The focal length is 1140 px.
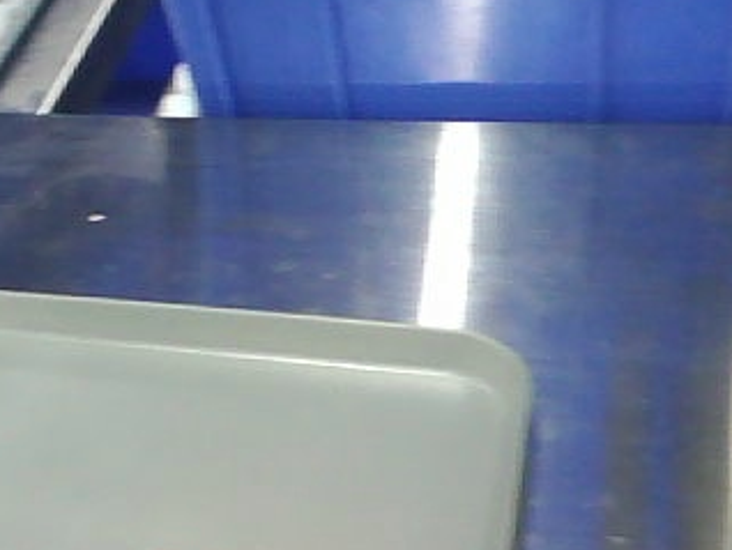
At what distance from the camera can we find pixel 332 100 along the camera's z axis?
0.62 meters

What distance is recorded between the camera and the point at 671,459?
1.310 feet

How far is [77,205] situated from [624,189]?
0.27 m

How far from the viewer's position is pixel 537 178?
1.834 ft

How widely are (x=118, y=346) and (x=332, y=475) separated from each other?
12.4 centimetres

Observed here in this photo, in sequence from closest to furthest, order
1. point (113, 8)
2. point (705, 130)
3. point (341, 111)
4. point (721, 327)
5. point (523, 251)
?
point (721, 327) → point (523, 251) → point (705, 130) → point (341, 111) → point (113, 8)

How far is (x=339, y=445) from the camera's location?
0.41m

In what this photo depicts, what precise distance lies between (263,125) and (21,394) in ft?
0.76

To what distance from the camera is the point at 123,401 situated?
0.45m

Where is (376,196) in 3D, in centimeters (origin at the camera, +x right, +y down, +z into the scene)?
(0.5, -3.8, 56.0)

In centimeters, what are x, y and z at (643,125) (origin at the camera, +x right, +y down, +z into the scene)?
(13.7, -7.4, 59.3)

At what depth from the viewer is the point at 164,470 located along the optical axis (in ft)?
1.35

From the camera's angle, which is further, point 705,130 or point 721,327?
point 705,130

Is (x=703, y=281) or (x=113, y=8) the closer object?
(x=703, y=281)

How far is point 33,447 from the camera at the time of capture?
43.0cm

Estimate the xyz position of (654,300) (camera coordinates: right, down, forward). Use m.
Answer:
(0.115, 0.011, 0.472)

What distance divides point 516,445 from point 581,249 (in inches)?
5.58

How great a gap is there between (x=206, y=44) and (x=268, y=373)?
0.23 metres

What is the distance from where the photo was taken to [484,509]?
1.254 feet

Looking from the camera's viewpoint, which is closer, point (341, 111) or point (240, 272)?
point (240, 272)

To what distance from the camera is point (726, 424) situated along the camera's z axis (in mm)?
411

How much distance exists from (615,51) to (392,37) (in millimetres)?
109

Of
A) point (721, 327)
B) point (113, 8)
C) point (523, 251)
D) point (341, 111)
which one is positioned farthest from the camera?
point (113, 8)
